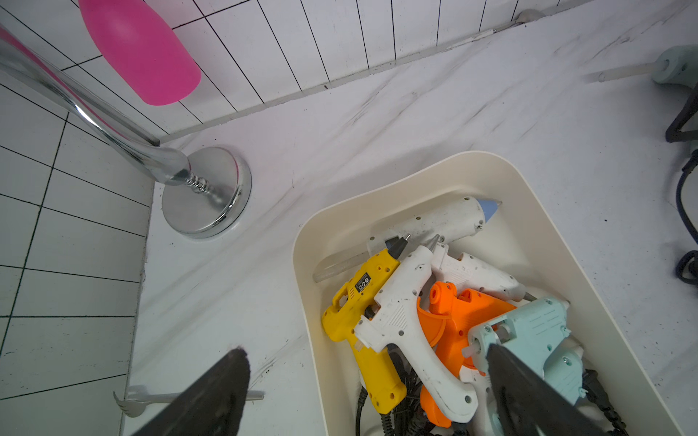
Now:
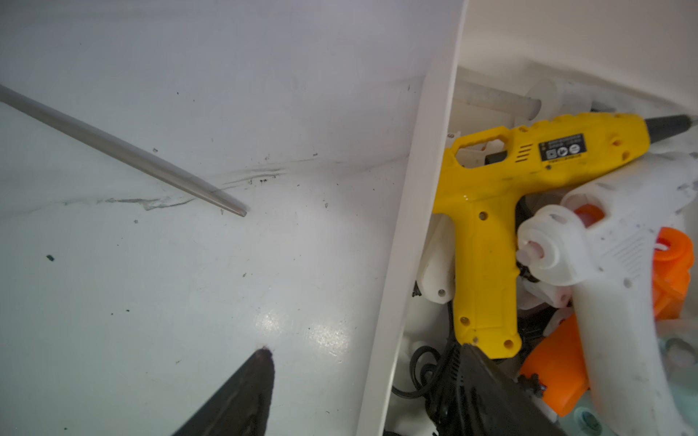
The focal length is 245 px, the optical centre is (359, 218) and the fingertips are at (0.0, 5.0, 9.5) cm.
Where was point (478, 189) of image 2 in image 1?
[344, 320]
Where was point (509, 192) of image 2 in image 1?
[356, 313]
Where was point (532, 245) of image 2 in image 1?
[358, 340]
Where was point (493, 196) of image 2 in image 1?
[351, 319]
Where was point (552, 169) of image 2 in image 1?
[364, 294]
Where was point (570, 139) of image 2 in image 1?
[363, 277]
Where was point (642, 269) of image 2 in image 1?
[408, 321]
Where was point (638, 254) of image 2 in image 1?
[403, 315]
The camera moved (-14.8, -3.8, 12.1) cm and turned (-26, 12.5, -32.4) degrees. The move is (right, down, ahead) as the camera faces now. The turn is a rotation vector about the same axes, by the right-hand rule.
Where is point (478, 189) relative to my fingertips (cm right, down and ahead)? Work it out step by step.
In image 1: (344, 320)
Lens distortion: small
Corrected for the turn = (344, 320) rotated by (26, -12.5, 32.4) degrees = (272, 172)
Shift in x = 272 - 478 = -206 px
Pixels from centre = 272 - 359 = -87 px
Depth = (focal length × move right - pixels from centre × move ahead) / shift = (245 × (-14.8) - (-87) × 12.1) / (-206) = (-3626 - (-1052.7)) / (-206) = -2573.3 / (-206) = 12.5 cm
Right of the camera = (x - centre x) × depth / focal length = (478 - 359) × 12.5 / 245 = 6.1 cm
Down from the camera = (y - centre y) × depth / focal length = (189 - 218) × 12.5 / 245 = -1.5 cm
From the fingertips = (right, down, depth) - fingertips = (6.1, -1.5, 12.5) - (0.0, 5.0, 9.5) = (6.1, -6.5, 3.0) cm
Is that point where the fingertips would close? no
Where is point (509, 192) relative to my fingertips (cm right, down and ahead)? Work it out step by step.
In image 1: (356, 313)
Lens distortion: small
Corrected for the turn = (356, 313) rotated by (26, -12.5, 32.4) degrees = (286, 173)
Shift in x = 286 - 509 = -223 px
Pixels from centre = 286 - 359 = -73 px
Depth = (focal length × move right - pixels from centre × move ahead) / shift = (245 × (-14.8) - (-73) × 12.1) / (-223) = (-3626 - (-883.3)) / (-223) = -2742.7 / (-223) = 12.3 cm
Right of the camera = (x - centre x) × depth / focal length = (509 - 359) × 12.3 / 245 = 7.5 cm
Down from the camera = (y - centre y) × depth / focal length = (192 - 218) × 12.3 / 245 = -1.3 cm
From the fingertips = (right, down, depth) - fingertips = (7.5, -1.3, 12.3) - (0.0, 5.0, 9.5) = (7.5, -6.3, 2.8) cm
Is that point where the fingertips would close? no
